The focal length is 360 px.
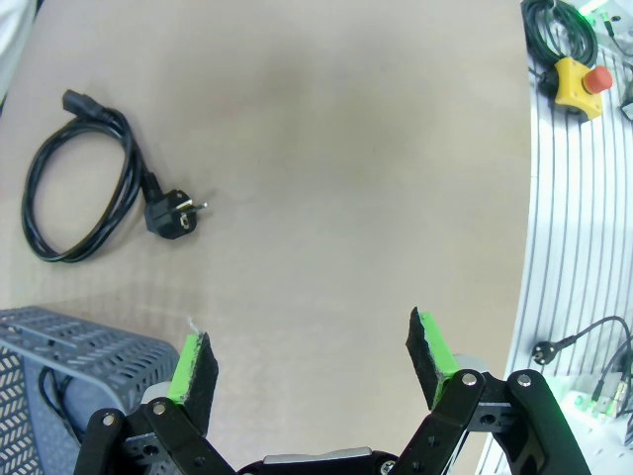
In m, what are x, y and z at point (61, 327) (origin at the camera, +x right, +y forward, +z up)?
(-0.228, 0.257, -0.075)

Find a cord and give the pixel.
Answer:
(54,397)

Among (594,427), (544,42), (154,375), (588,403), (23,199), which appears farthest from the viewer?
(544,42)

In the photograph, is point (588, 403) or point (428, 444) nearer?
point (428, 444)

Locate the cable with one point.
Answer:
[87, 187]

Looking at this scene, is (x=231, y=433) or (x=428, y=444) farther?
(x=231, y=433)

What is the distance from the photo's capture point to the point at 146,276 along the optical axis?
296 mm

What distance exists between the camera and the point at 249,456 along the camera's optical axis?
29.6cm

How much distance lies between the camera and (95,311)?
0.296 m

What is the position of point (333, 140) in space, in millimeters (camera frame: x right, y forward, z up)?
(14, 298, 88)

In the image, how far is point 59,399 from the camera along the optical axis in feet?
0.944

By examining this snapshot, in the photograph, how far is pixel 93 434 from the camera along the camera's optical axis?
0.074m

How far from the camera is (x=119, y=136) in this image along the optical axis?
281 mm

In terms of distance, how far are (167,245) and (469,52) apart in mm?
341

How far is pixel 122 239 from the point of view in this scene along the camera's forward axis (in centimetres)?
29.6

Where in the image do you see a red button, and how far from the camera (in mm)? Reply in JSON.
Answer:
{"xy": [599, 79], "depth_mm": 351}

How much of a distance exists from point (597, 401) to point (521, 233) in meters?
0.361

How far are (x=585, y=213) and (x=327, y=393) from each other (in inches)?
18.39

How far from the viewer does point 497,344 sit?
0.980 feet

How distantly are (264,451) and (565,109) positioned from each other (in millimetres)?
610
